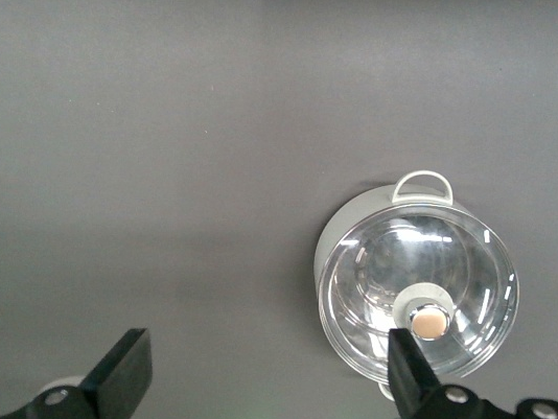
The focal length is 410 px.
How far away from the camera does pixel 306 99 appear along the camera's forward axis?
57.3cm

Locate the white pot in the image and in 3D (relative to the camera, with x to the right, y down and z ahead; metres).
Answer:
(411, 287), at (0.152, 0.090, 0.462)

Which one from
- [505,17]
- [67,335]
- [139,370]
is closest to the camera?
[139,370]

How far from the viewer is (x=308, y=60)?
0.561 m

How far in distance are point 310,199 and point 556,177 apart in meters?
0.358

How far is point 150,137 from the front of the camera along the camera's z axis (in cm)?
60.2

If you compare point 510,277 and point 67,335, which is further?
point 67,335

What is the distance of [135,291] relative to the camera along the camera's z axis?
26.04 inches

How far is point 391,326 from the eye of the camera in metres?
0.583

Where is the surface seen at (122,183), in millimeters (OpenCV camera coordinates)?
(-239, -40, 621)

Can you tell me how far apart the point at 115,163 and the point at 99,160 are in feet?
0.081

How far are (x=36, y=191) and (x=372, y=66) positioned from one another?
0.544m

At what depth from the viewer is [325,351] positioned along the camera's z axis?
662 millimetres

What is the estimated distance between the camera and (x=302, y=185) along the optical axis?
1.973ft

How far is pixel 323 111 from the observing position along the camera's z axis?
575 mm

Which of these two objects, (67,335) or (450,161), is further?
(67,335)

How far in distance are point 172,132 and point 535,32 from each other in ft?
1.721

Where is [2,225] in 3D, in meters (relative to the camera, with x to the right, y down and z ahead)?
(-0.441, 0.025, 0.651)
